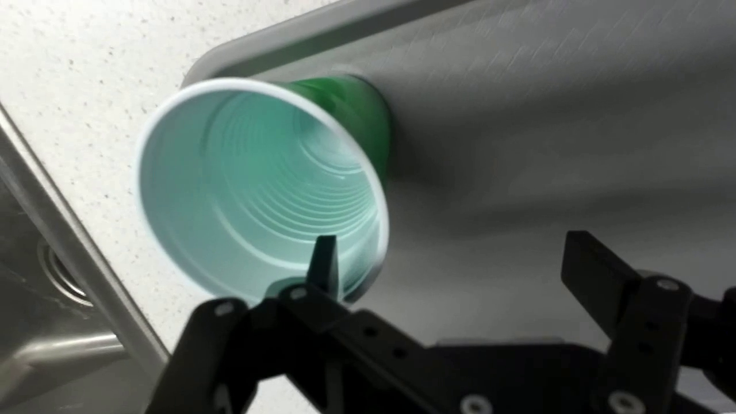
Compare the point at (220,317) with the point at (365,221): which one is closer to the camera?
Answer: point at (220,317)
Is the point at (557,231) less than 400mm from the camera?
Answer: yes
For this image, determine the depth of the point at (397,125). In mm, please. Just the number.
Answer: 242
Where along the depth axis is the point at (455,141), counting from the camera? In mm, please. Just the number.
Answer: 240
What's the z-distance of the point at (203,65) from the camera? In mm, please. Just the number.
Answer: 234
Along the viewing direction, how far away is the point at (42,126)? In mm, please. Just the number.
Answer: 294
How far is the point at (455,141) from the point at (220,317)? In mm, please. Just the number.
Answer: 173
